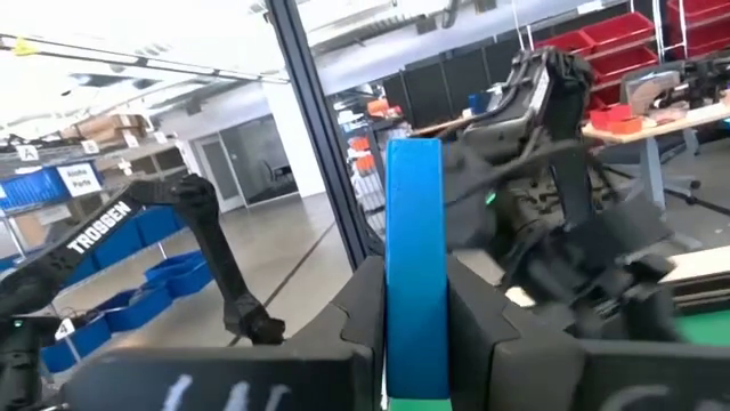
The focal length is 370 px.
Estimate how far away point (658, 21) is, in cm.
324.4
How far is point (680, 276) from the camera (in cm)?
61.2
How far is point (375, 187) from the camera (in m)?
2.514
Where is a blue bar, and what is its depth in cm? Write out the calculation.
Location: (413, 268)
Edges: (386, 275), (446, 273)
Apparent span = sqrt((446 - 386)^2 + (275 - 273)^2) = 60 px
Actual span: about 1.4 cm
Depth = focal length * actual span / apparent span = 370 * 1.4 / 60 = 8.6 cm
